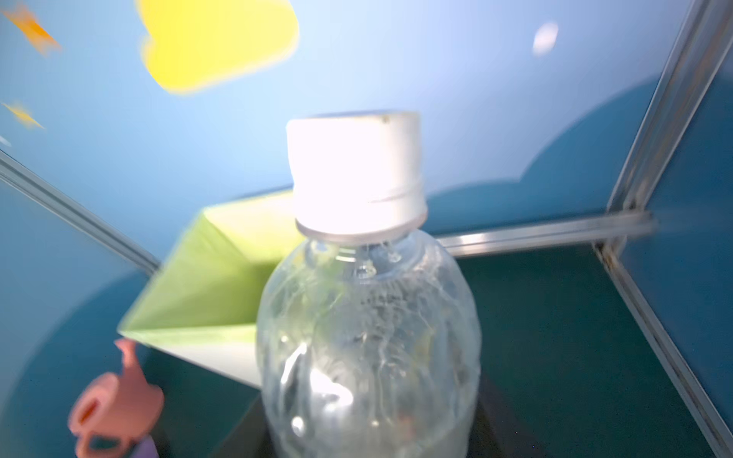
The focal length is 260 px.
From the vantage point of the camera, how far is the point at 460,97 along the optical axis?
0.369 meters

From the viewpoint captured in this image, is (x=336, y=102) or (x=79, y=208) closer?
(x=336, y=102)

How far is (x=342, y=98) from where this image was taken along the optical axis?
0.386 m

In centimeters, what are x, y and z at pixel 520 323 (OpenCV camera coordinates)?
(29.3, 16.8, 50.3)

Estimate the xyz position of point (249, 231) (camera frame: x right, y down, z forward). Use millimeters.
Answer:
(-230, 3, 508)

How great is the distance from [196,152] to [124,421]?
547 millimetres

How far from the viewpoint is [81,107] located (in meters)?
0.439

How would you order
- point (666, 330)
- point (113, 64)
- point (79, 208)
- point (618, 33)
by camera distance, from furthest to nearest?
point (79, 208) → point (666, 330) → point (113, 64) → point (618, 33)

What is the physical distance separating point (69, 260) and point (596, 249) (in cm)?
119.9

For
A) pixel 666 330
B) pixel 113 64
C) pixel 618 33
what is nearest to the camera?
pixel 618 33

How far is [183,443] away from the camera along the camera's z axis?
577mm

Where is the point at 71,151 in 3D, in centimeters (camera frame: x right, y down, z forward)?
(-60.4, -14.8, 52.0)

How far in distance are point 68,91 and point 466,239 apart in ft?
2.495

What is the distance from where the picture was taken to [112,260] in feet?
2.330

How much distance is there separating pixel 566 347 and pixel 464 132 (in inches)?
15.28

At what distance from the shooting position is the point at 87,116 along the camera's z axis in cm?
45.3

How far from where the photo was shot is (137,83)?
396mm

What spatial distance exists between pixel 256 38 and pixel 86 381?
2.750 feet

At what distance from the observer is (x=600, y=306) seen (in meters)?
0.475

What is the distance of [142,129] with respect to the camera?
46.2 centimetres

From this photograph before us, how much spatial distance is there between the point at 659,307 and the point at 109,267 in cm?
121.2

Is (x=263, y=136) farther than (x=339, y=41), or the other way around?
(x=263, y=136)

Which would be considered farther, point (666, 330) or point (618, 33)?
point (666, 330)
